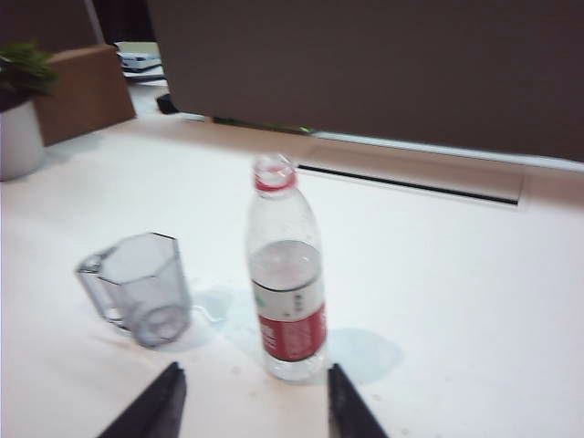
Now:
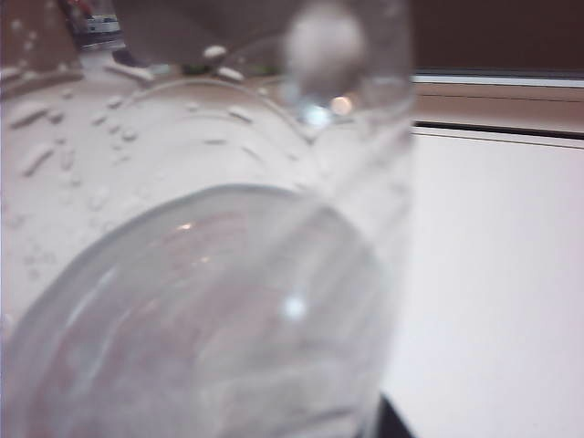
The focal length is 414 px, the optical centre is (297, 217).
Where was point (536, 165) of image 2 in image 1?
[424, 207]
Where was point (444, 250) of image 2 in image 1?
[368, 251]
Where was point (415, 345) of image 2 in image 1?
[348, 291]
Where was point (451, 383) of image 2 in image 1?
[360, 303]
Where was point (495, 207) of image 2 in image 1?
[397, 230]
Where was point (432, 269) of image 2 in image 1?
[361, 260]
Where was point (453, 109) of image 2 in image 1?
[390, 166]
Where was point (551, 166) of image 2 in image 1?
[431, 208]
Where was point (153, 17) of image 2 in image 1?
[195, 84]
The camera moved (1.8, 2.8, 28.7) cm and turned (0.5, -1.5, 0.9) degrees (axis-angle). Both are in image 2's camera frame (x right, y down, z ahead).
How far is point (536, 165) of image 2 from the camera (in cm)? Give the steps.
Same point in image 1: (424, 207)
Lens distortion: small
Without the rotation = (424, 207) rotated by (-0.5, 1.5, -0.9) degrees = (436, 208)
Parallax in x = 436 - 536 = -100 px
Pixels from centre = 436 - 297 = 139 px
Depth = (focal length * move right - pixels from centre * move ahead) / parallax = (414 * 1.8 - 139 * 28.7) / (-100) = (745.2 - 3989.3) / (-100) = -3244.1 / (-100) = 32.4 cm
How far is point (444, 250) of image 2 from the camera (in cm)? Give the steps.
Same point in image 1: (368, 251)
Lens distortion: small
Without the rotation = (368, 251) rotated by (-0.5, 1.5, -0.9) degrees = (380, 254)
Parallax in x = 380 - 444 = -64 px
Pixels from centre = 380 - 297 = 83 px
Depth = (focal length * move right - pixels from centre * move ahead) / parallax = (414 * 1.8 - 83 * 28.7) / (-64) = (745.2 - 2382.1) / (-64) = -1636.9 / (-64) = 25.6 cm
